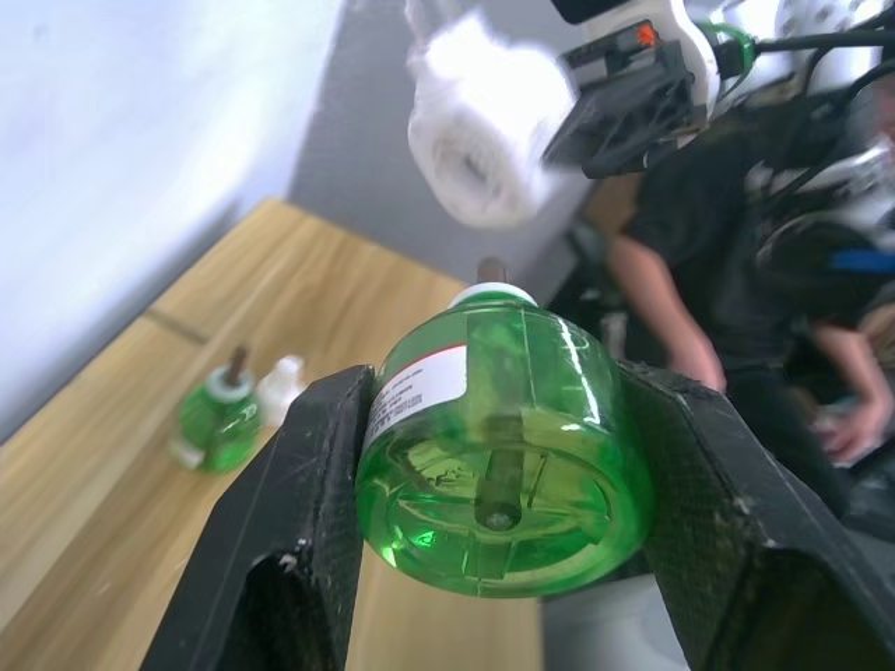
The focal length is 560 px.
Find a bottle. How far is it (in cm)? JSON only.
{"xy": [501, 485], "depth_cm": 7.5}
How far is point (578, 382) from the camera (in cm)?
7.8
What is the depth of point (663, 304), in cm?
89.7
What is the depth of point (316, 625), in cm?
6.2
